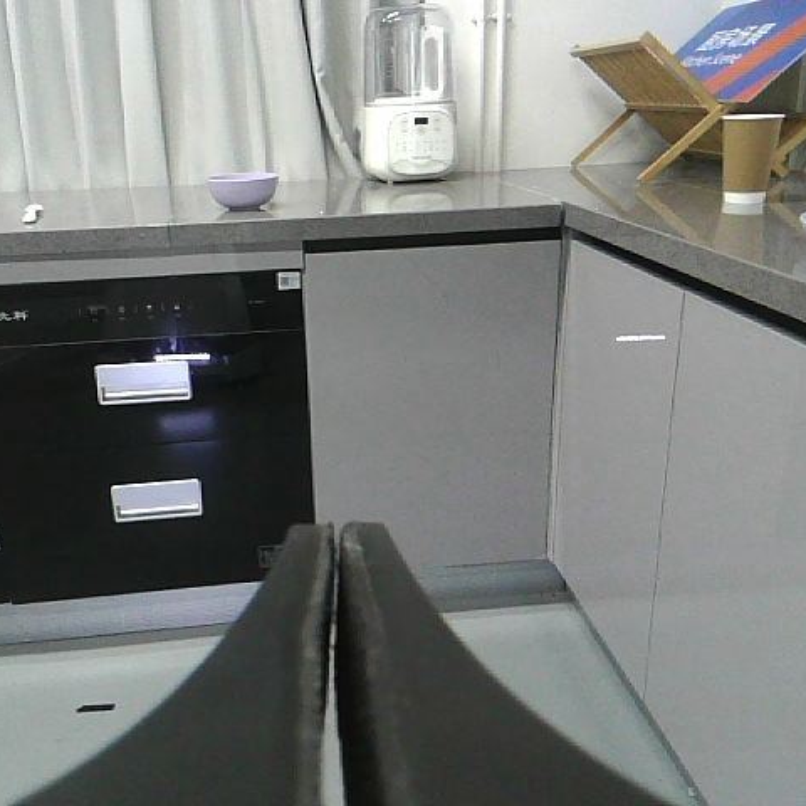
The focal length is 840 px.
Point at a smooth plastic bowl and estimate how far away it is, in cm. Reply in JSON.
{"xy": [244, 188], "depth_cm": 148.5}
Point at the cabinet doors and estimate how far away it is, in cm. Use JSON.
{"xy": [434, 403], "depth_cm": 156.5}
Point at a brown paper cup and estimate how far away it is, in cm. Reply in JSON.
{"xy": [751, 158], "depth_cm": 127.7}
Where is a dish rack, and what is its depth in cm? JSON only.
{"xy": [650, 81], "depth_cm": 169.6}
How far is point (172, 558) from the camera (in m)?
1.63
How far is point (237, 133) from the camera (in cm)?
198.8
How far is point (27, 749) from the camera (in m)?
1.41
